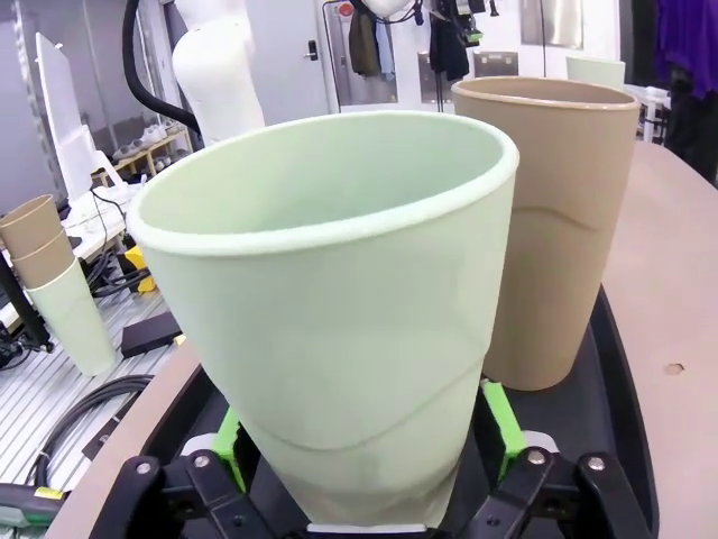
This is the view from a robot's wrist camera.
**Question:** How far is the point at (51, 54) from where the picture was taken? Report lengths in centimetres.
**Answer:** 55.8

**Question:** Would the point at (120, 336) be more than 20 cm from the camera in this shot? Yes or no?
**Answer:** Yes.

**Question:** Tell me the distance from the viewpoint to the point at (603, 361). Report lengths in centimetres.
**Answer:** 21.6

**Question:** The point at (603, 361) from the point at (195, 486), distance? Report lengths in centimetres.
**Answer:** 22.8

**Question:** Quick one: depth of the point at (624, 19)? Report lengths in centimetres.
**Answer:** 280.1

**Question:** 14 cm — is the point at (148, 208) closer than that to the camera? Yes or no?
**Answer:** Yes.

